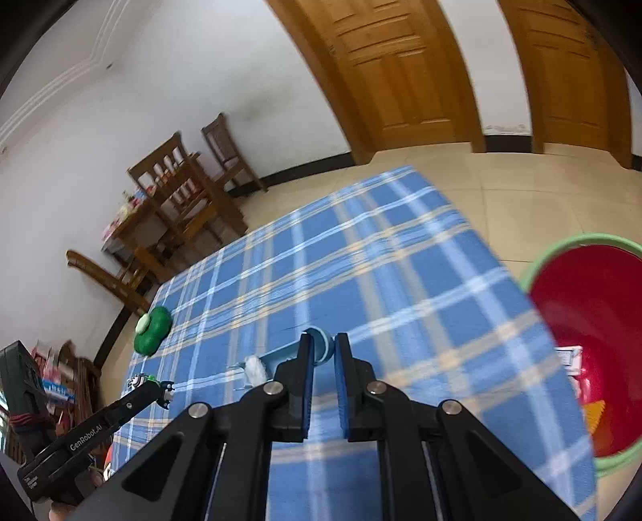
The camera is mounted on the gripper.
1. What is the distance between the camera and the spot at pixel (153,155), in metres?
Approx. 0.981 m
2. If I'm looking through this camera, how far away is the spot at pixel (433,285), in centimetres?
Approx. 18.7 cm
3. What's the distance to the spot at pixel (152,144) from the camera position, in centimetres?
Approx. 200.8 cm
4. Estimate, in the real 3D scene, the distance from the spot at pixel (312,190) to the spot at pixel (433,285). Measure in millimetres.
Approx. 1750 mm
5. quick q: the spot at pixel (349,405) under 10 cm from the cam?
Yep
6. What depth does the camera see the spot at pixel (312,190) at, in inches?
Approx. 70.6 in
